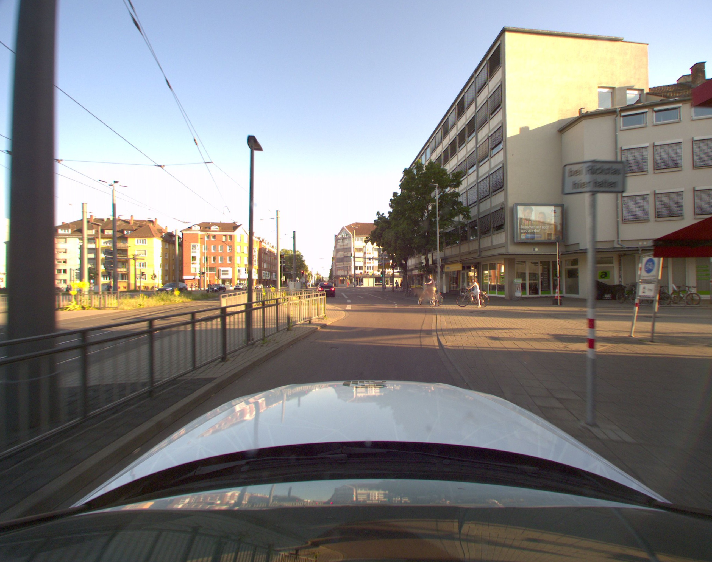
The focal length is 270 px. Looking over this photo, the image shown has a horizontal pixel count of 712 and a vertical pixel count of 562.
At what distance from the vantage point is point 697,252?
5.09 metres

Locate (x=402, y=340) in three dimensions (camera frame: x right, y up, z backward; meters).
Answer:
(1.06, -1.52, -6.75)

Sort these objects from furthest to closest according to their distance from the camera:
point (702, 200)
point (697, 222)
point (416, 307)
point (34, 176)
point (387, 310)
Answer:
point (702, 200), point (416, 307), point (387, 310), point (697, 222), point (34, 176)

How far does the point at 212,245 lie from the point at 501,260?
3161 inches

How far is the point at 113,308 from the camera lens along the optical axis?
14.9 meters

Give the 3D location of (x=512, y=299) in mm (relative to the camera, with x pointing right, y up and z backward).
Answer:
(10762, -1437, -18949)

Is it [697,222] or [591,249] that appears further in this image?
[591,249]

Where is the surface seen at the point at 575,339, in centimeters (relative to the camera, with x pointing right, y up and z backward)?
(541, -148, -671)

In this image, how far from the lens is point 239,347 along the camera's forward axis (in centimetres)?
511

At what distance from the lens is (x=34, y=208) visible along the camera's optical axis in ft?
8.72

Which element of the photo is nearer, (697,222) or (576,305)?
(697,222)

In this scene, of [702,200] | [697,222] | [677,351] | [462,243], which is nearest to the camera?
[697,222]

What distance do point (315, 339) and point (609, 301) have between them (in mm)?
18884

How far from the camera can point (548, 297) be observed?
1977cm

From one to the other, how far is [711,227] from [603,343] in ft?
9.28

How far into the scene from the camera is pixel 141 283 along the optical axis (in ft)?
241

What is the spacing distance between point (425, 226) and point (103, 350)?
20883mm

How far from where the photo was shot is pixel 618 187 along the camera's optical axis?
2.70m

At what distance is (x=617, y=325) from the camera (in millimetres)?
8942

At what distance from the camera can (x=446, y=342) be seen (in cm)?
645

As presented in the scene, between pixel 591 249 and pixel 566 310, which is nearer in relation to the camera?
pixel 566 310

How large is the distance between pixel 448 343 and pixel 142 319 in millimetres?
5716

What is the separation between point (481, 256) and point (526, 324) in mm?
11490
